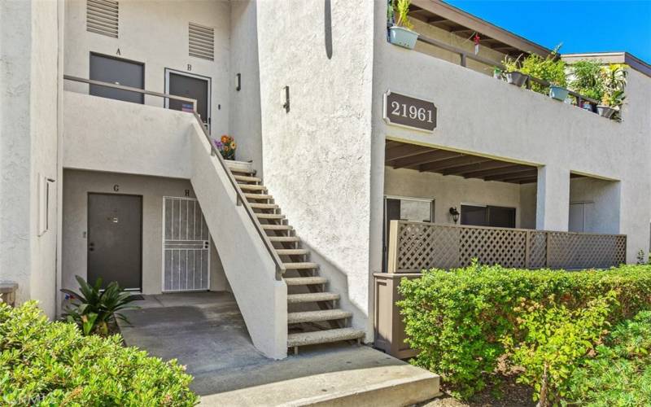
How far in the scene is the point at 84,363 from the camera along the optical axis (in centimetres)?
227

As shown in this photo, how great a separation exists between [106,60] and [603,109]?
11.0 m

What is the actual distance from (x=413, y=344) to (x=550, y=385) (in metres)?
1.45

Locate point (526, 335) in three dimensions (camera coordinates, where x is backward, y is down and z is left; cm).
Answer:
(-459, 149, -226)

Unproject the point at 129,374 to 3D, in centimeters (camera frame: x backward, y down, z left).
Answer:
(-227, 95, 109)

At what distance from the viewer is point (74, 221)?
8578 millimetres

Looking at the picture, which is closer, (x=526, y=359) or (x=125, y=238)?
(x=526, y=359)

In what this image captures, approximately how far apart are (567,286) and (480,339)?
1.61 m

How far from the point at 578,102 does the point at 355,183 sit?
5.87 meters

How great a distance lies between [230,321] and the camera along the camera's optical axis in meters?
6.93

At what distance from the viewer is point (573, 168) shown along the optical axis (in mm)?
8109

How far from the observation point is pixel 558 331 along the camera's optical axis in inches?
158

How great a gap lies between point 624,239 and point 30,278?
34.4ft

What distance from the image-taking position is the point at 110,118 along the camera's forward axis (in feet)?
25.7

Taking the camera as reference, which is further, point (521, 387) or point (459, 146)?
point (459, 146)

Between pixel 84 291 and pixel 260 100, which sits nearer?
pixel 84 291

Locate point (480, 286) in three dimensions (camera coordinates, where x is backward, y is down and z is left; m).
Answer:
(-4.62, 0.94, -1.75)

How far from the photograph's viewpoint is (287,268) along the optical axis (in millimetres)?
6324

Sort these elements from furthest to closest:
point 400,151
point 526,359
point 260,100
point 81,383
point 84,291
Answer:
point 260,100
point 400,151
point 84,291
point 526,359
point 81,383

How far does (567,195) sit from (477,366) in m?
4.97

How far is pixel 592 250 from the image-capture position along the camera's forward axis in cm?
799

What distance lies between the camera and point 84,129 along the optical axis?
24.9 feet

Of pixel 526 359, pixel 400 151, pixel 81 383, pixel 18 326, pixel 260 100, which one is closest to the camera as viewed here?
pixel 81 383
